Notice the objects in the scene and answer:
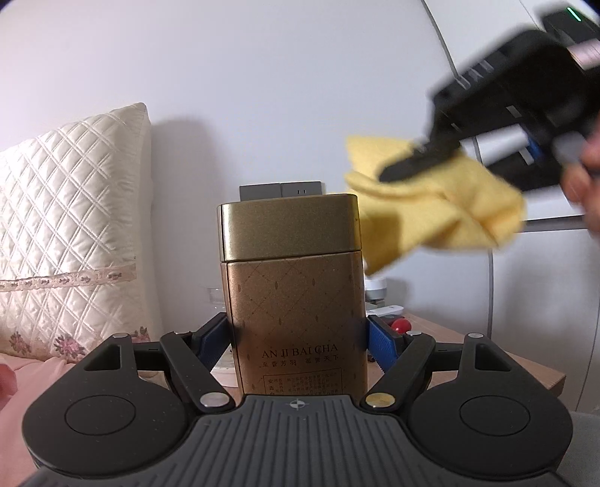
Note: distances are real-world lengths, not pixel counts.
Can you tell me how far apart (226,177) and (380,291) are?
14.56 inches

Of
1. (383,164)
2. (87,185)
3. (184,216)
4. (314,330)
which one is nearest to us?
(314,330)

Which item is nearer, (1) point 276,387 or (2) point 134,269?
(1) point 276,387

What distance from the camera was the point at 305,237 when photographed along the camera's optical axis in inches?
4.69

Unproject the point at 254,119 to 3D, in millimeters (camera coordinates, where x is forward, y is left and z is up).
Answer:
(504, 97, 269)

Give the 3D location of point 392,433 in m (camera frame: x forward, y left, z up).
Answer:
(0.046, -0.019, -0.038)

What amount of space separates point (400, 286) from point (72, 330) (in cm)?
64.6

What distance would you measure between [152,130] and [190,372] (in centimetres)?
55.8

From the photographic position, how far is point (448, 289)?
1.927ft

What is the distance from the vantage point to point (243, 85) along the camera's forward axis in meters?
0.495

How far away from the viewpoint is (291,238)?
0.119m

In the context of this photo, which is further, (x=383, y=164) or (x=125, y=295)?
(x=125, y=295)

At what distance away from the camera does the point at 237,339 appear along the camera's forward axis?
0.122 metres

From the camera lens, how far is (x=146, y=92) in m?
0.453

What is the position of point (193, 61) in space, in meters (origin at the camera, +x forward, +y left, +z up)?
(0.468, 0.241, 0.425)

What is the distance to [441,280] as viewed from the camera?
1.914 feet

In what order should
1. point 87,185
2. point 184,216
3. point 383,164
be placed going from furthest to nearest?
point 184,216 > point 87,185 > point 383,164

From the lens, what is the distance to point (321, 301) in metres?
0.120

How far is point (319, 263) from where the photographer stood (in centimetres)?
11.9

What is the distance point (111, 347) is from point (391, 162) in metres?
0.160

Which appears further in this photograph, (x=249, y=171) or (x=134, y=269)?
(x=249, y=171)

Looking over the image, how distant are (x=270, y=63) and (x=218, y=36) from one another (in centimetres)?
15.7

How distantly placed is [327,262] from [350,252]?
0.036ft
